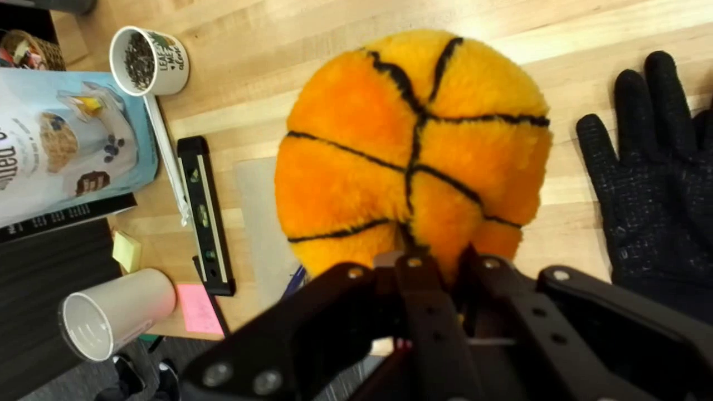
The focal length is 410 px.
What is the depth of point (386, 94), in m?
0.137
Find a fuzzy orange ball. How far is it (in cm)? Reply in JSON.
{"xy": [414, 146], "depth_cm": 13.6}
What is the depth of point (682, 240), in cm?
32.5
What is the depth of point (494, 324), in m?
0.107
